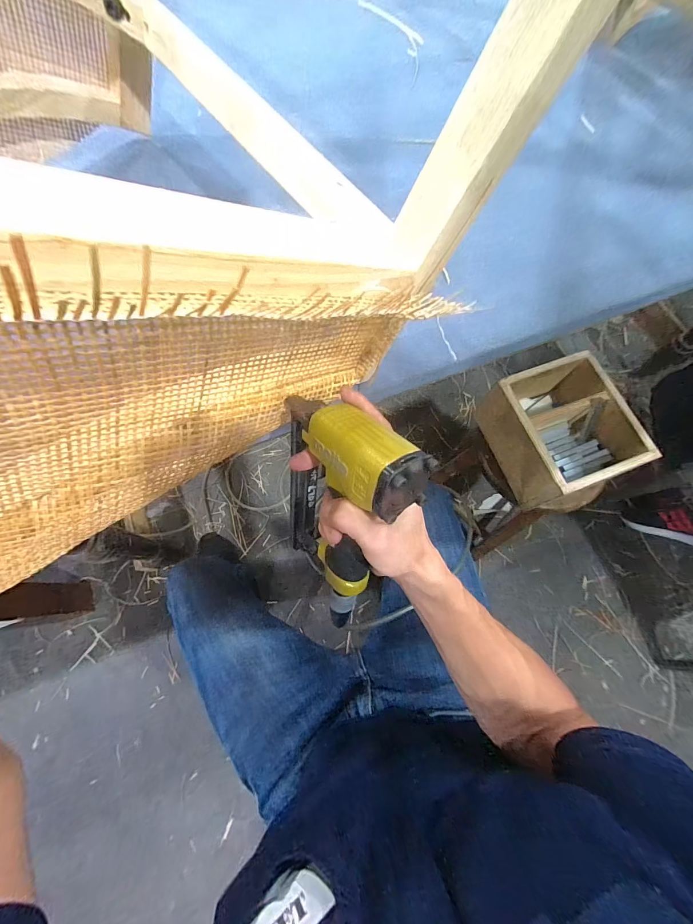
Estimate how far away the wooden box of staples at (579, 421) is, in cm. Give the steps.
Edge pixels: (513, 374), (593, 500)
Physical size ≈ 27.6 cm
Size in pixels = √((593 - 513)² + (500 - 374)²) = 149 px
Focal length ≈ 350 px
Distance = focal length × physical size / size in pixels = 350 × 27.6 / 149 = 64.8 cm
